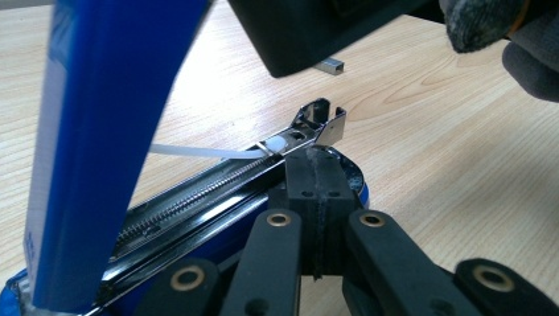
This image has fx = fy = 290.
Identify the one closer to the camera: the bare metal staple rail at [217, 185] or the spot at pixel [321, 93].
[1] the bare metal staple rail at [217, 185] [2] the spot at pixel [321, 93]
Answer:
1
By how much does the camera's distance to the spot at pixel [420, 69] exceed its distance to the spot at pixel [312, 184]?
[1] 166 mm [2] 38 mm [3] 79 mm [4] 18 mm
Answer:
1
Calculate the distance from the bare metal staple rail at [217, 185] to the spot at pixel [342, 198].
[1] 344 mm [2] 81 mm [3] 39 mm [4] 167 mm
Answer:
3
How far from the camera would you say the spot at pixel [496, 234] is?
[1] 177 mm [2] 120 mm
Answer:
2
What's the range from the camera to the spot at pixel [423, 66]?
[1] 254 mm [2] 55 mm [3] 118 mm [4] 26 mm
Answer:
1
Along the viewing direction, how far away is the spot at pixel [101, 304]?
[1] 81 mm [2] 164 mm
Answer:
1
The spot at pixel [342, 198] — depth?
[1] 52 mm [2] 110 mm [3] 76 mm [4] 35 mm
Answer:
3
